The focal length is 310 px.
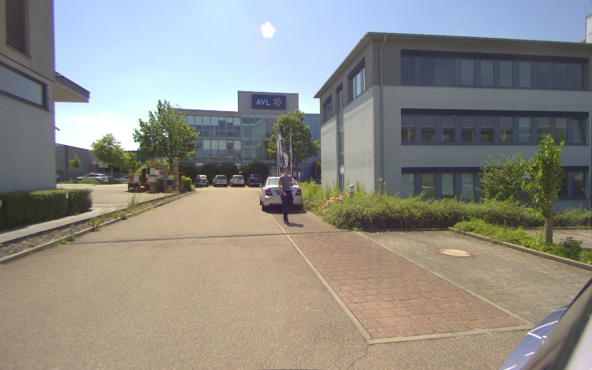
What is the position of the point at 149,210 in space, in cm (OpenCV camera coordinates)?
(-636, 125, 1368)

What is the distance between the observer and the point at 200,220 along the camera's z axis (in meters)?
10.3

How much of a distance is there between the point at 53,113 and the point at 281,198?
9.41m

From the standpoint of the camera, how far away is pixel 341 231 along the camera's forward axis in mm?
8119

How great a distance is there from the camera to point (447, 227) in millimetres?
8781

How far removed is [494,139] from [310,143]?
27.0 meters

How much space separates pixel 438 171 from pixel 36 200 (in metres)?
18.0

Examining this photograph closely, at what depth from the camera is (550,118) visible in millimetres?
20107

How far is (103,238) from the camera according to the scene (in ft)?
24.6

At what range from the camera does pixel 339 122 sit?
79.9ft

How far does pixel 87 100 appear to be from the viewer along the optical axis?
14500mm

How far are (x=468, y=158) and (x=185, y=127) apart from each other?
111 feet

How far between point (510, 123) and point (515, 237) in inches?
671

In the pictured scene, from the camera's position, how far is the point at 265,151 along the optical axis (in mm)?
51894

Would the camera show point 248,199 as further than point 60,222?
Yes

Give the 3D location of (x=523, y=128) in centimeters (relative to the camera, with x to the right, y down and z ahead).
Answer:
(1377, -302, 1819)

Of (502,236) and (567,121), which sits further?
(567,121)

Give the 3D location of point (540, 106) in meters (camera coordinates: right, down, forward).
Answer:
(14.73, -4.26, 18.12)

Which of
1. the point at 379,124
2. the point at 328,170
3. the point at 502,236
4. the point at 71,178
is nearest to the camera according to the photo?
the point at 502,236

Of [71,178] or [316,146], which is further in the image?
[71,178]

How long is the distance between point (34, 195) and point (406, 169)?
16109mm

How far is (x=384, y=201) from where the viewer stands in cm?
915

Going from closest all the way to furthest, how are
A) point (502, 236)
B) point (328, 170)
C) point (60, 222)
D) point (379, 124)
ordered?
point (502, 236), point (60, 222), point (379, 124), point (328, 170)
